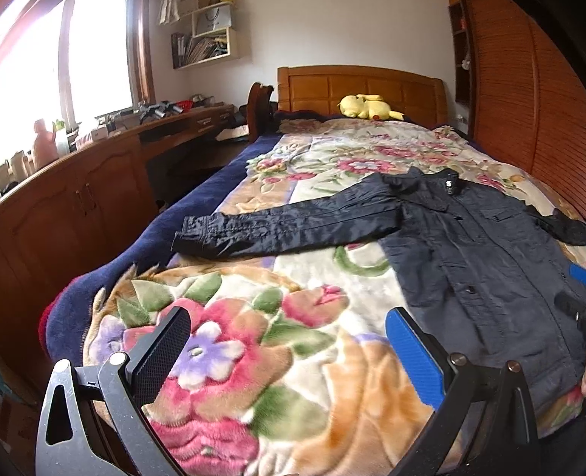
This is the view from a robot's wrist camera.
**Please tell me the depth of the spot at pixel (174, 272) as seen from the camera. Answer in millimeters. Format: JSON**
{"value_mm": 317}

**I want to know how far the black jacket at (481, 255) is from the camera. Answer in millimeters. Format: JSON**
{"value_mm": 289}

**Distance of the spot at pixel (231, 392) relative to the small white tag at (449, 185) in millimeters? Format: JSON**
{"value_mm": 684}

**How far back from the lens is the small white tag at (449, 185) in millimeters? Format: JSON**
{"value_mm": 538}

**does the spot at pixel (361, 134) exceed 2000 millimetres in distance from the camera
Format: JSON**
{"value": false}

